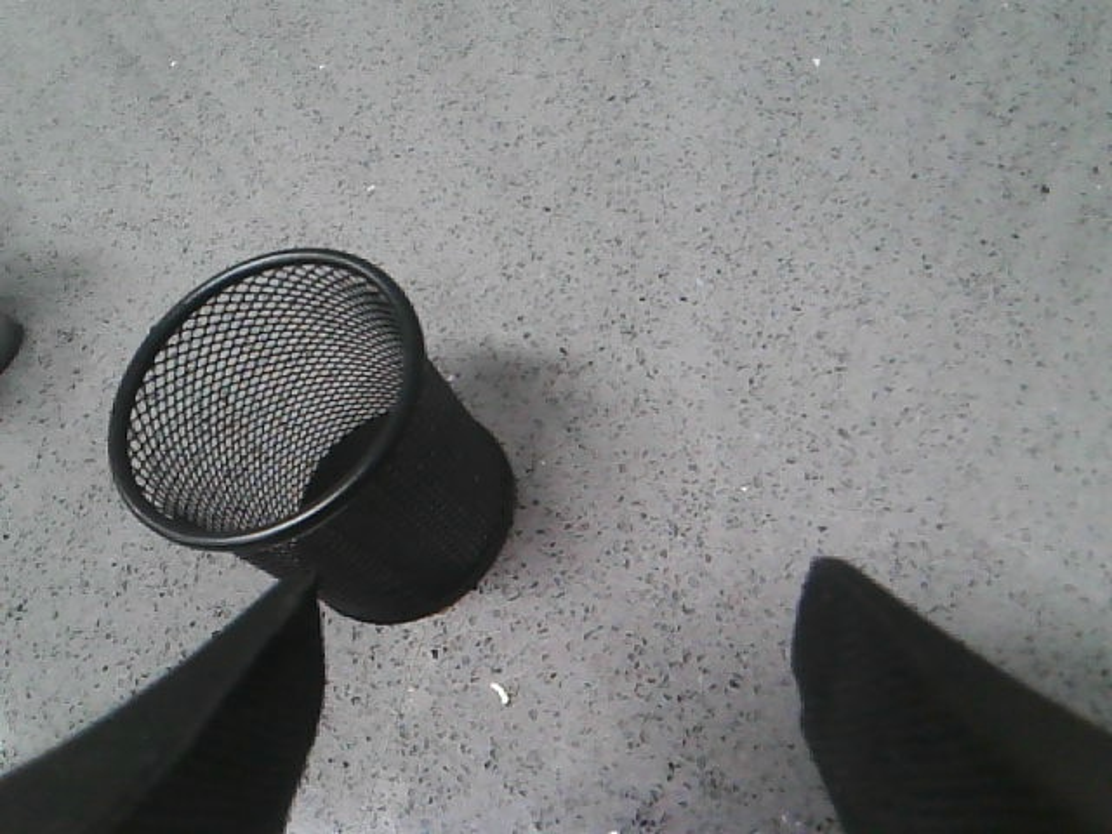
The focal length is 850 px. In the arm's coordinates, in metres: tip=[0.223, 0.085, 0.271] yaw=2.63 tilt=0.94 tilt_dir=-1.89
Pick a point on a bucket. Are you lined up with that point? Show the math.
Bucket: at (419, 504)
Where the gripper would land if lowered vertically: (708, 783)
Offset right in the image ≈ -0.063 m
Offset up in the image ≈ 0.065 m
Image right, in the arm's axes = (cos(yaw), sin(yaw)) = (cos(2.63), sin(2.63)) = (-0.872, 0.490)
Image up, in the arm's axes = (-sin(yaw), cos(yaw)) = (-0.490, -0.872)
Move = offset right × image right + offset up × image up = -0.063 × (-0.872, 0.490) + 0.065 × (-0.490, -0.872) = (0.023, -0.088) m
Target = tip + move = (0.223, 0.085) + (0.023, -0.088) = (0.246, -0.003) m
Length of the move = √(0.023² + (-0.088)²) = 0.091 m
Lined up (within 0.02 m)? 0.091 ≥ 0.02, so no
